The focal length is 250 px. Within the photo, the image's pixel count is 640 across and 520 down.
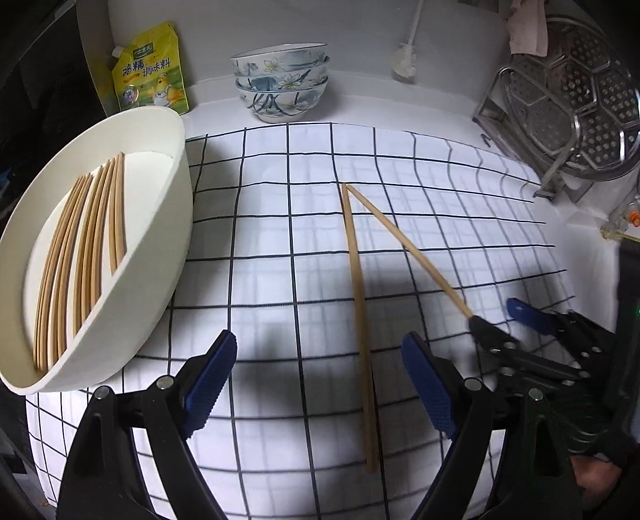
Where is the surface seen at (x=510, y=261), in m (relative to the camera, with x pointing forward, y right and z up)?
(0.203, 0.203, 0.007)

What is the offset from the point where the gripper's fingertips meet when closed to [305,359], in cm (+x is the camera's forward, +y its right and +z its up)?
(2.2, -0.9, -2.5)

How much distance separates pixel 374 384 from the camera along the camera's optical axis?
0.485 ft

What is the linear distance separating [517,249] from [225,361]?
0.974 feet

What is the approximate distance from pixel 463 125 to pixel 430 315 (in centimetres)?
39.4

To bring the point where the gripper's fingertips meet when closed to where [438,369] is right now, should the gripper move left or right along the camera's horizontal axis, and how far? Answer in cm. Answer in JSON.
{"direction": "right", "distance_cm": 4.5}

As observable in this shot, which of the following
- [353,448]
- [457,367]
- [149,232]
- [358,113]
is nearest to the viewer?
[149,232]

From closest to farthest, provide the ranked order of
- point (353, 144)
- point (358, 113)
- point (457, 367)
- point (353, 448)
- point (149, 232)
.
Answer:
1. point (149, 232)
2. point (353, 448)
3. point (457, 367)
4. point (353, 144)
5. point (358, 113)

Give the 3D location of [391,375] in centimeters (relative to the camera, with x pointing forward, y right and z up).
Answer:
(15.1, 4.9, -7.3)

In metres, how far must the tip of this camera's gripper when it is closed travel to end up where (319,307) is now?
0.040

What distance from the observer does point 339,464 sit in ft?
0.394

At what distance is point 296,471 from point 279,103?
1.097ft

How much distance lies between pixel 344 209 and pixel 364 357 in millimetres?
124

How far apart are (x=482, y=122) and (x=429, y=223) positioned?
353 millimetres

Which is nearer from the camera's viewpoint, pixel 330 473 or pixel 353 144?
pixel 330 473

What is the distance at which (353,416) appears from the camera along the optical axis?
0.449 feet

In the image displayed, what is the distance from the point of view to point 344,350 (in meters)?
0.157

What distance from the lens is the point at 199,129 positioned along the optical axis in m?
0.269

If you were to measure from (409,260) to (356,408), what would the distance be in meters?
0.123

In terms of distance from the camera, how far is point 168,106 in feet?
0.872

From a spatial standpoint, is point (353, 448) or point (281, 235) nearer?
point (353, 448)

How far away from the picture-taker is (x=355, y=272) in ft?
0.596

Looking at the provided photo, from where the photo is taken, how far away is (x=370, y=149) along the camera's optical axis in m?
0.239

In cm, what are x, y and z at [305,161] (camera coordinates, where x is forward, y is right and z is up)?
(23.1, -1.5, 10.9)

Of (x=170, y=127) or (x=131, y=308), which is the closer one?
(x=131, y=308)

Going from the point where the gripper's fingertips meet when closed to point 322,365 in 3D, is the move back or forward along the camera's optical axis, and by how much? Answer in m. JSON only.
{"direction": "forward", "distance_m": 0.021}

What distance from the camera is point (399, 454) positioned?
0.124 meters
